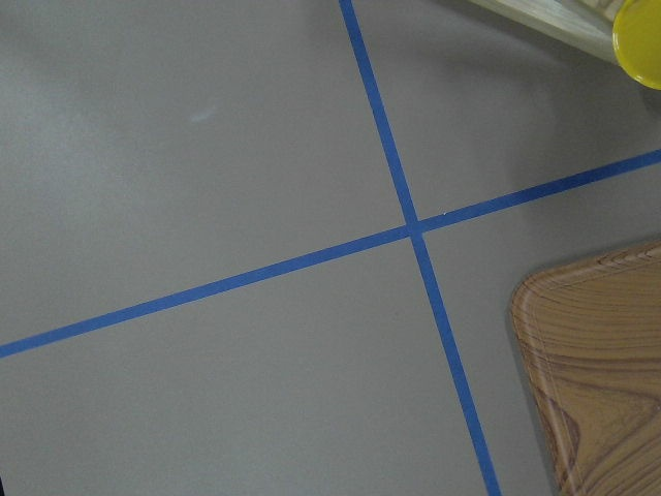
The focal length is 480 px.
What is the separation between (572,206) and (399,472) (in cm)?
25.4

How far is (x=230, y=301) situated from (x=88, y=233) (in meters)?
0.14

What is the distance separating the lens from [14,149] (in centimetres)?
41.7

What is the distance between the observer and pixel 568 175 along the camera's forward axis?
0.38 m

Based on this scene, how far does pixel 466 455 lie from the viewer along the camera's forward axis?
383 mm

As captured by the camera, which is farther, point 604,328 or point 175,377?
point 175,377

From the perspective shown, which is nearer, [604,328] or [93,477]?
[604,328]

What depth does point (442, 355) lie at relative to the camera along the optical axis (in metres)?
0.39

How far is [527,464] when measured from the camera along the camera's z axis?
37.9 centimetres

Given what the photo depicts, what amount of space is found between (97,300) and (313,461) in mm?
227

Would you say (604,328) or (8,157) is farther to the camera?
(8,157)

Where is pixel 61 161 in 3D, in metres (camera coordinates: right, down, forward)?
(-0.232, -0.076, 0.413)

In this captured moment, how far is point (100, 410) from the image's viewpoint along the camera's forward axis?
0.41 metres

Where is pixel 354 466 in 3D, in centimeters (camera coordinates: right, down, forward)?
(2.0, 17.6, 39.0)

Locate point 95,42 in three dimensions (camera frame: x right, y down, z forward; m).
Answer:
(-0.203, -0.179, 0.413)

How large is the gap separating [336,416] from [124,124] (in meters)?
0.30

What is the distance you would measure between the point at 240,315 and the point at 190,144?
5.92 inches

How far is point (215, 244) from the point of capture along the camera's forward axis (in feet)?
1.32

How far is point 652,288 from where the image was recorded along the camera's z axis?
35.9cm

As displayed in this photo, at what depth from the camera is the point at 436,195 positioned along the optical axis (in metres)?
0.39

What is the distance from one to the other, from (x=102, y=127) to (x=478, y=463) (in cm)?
41.8
